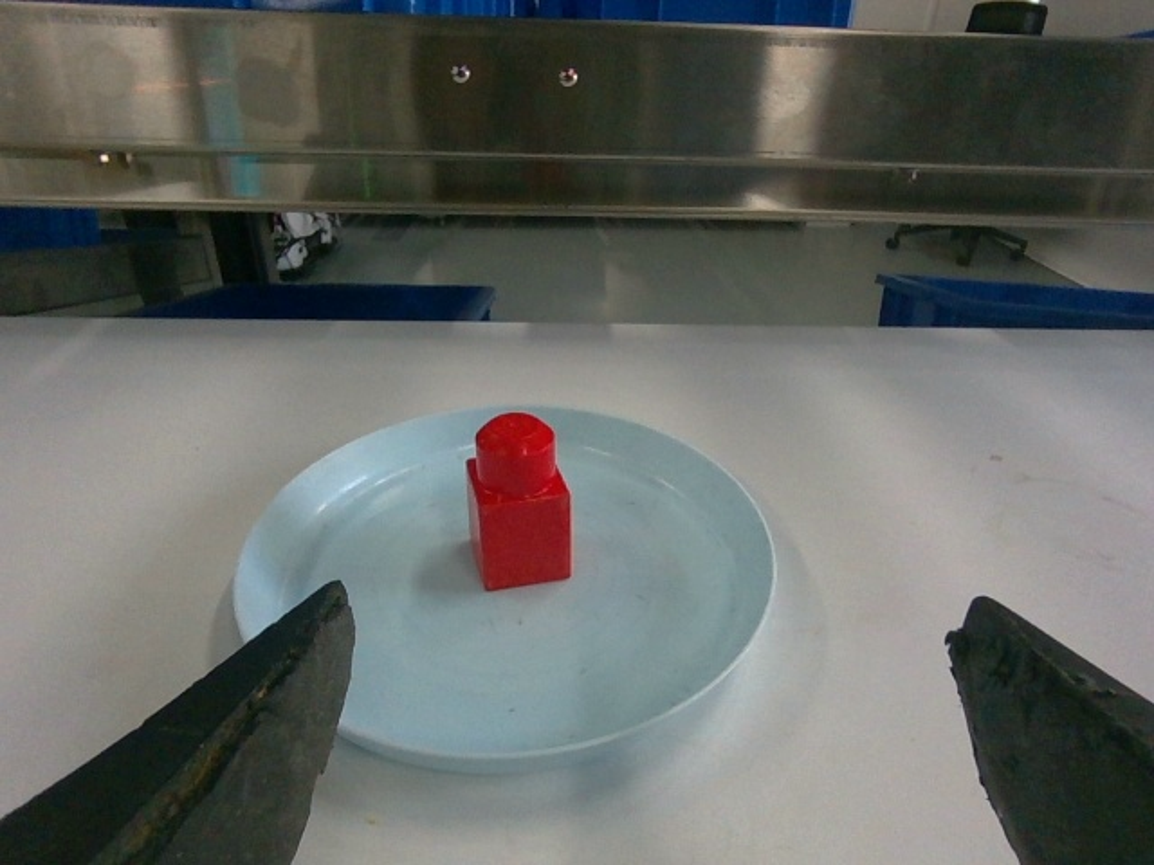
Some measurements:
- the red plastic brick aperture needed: 1.3 in
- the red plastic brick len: 2.5 in
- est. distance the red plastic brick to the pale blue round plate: 2.8 in
